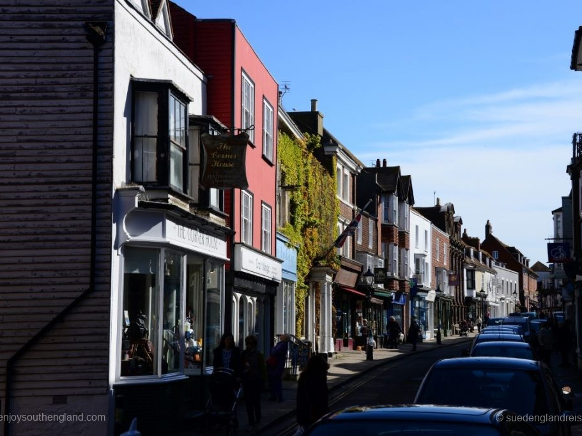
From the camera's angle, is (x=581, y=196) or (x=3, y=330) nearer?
(x=3, y=330)

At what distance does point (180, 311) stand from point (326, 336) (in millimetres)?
22395

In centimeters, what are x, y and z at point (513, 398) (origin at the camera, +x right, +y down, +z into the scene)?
(261, 212, 1035)

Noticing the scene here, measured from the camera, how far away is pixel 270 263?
90.7ft

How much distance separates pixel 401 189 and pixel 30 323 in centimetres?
4637

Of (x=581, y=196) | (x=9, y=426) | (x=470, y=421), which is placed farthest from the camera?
(x=581, y=196)

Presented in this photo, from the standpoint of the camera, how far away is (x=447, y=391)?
10.7 m

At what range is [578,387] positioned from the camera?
1073 inches

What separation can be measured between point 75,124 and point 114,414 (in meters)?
5.26

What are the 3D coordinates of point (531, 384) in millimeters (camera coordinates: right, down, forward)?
(2864, 1983, 10500)

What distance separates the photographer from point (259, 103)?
26653 mm

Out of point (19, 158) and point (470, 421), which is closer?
point (470, 421)

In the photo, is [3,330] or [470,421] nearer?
[470,421]

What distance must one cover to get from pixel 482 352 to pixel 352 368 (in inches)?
687

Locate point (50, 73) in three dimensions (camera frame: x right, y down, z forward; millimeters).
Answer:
(-4407, -2654, 16253)

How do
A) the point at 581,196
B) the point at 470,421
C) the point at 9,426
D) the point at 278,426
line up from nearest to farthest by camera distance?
the point at 470,421, the point at 9,426, the point at 278,426, the point at 581,196

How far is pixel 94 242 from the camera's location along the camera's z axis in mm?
15915

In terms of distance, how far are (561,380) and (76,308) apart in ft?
63.6

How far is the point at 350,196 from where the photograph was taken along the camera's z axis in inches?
1877

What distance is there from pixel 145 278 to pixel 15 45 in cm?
492

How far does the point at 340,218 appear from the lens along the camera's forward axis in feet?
147

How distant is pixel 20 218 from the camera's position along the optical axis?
52.6 ft

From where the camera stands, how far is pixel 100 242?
16.0m
